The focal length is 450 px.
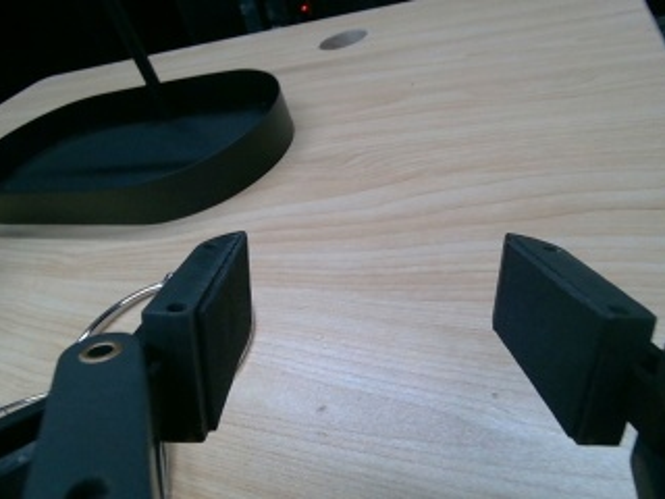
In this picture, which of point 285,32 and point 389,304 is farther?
point 285,32

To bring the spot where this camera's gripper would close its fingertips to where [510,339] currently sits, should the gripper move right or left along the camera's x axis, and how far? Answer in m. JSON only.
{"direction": "right", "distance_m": 0.028}

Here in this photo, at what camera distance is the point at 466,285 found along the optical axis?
0.590 feet

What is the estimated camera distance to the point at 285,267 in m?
0.218

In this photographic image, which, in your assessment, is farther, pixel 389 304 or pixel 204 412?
pixel 389 304

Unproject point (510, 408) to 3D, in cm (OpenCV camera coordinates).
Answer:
(5.5, 4.9, 13.9)

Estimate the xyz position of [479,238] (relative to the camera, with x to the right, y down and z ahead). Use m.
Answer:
(0.064, -0.005, 0.197)

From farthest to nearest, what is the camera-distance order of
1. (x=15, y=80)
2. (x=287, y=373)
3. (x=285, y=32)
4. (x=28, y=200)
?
(x=15, y=80)
(x=285, y=32)
(x=28, y=200)
(x=287, y=373)

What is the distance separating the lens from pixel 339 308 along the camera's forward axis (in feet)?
0.621

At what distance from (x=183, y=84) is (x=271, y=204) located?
0.193 m

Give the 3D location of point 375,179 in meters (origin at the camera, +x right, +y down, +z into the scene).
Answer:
(0.024, -0.039, 0.252)

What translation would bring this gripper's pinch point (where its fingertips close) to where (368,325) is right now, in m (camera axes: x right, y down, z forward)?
(0.005, 0.023, 0.066)

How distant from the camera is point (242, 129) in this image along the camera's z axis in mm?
348

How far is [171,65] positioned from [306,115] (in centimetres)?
30.9

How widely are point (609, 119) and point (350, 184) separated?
0.463ft

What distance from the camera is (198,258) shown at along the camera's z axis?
8.9 cm

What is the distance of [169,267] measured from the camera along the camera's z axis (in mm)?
244

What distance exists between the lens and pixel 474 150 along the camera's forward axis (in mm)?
248

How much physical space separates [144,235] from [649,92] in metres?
0.300

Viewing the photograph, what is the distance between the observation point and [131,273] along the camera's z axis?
250mm

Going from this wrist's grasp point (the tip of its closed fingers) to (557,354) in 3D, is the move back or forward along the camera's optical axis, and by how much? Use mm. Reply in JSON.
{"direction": "back", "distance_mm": 33}

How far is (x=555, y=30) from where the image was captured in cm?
33.5

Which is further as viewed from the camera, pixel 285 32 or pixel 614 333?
pixel 285 32

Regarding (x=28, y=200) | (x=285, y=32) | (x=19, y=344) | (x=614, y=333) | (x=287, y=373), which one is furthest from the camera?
(x=285, y=32)

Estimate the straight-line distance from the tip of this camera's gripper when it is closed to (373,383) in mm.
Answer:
62

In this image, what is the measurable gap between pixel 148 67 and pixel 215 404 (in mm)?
372

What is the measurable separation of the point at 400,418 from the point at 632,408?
0.286 ft
